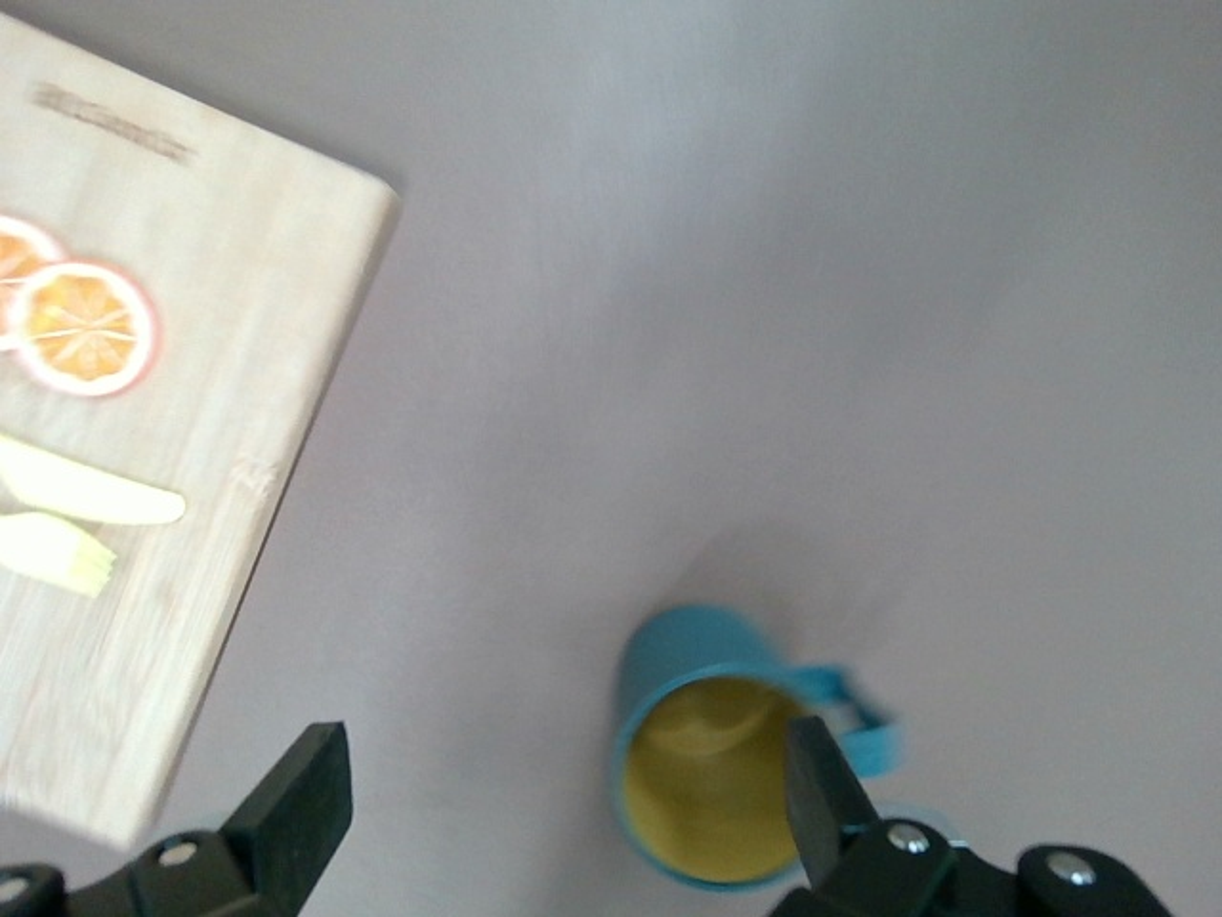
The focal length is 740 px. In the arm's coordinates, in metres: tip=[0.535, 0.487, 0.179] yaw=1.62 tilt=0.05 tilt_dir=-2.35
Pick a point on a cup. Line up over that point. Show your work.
Cup: pixel (707, 831)
Going straight down, the gripper lands at: (603, 560)
Error right in the picture ~ 0.043 m
Error up in the picture ~ -0.102 m
Picture right, in the arm's axes = (cos(yaw), sin(yaw)) = (cos(1.62), sin(1.62)) = (-0.049, 0.999)
Picture up, in the arm's axes = (-sin(yaw), cos(yaw)) = (-0.999, -0.049)
Move = error right * picture right + error up * picture up = 0.043 * (-0.049, 0.999) + (-0.102) * (-0.999, -0.049) = (0.100, 0.048) m
Target = tip + move = (0.535, 0.487) + (0.100, 0.048) = (0.635, 0.535) m
Length of the move = sqrt(0.100**2 + 0.048**2) = 0.111 m
Lined up before moving (within 0.02 m)? 0.111 >= 0.02, so no
